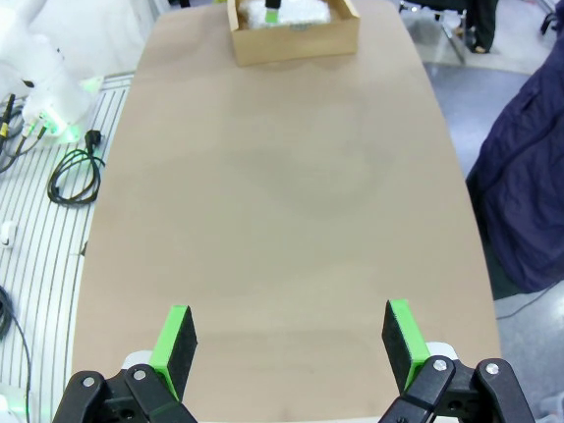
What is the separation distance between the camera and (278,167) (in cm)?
54.7

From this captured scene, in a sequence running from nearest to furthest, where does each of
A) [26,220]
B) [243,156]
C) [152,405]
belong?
[152,405]
[243,156]
[26,220]

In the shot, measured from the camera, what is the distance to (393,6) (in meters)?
0.76

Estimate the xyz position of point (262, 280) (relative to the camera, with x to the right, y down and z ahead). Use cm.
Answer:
(-2.5, 9.0, 46.5)

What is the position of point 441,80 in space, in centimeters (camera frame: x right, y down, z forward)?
(93.4, -76.5, 185.9)

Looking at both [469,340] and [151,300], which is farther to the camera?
[151,300]

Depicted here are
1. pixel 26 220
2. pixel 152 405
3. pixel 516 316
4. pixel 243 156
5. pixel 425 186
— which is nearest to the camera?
pixel 152 405

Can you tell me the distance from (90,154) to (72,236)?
7.63 inches

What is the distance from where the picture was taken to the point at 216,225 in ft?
1.66

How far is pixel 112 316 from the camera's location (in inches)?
17.68

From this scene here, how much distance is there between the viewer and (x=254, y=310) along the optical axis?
447 mm

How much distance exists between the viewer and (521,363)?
1137 mm

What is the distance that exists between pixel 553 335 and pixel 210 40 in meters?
1.69

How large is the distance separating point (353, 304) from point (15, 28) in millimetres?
815

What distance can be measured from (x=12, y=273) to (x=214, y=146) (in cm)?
54.8

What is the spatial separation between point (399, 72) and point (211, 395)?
0.64m

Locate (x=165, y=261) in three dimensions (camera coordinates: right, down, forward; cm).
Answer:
(-16.4, 7.1, 48.5)

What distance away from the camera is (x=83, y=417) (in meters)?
0.07

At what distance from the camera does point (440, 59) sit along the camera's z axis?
195.5 centimetres

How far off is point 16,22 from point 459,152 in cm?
181.5

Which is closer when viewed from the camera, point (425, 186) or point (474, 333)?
point (474, 333)

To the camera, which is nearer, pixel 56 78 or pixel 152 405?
pixel 152 405

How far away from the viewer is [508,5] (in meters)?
2.40
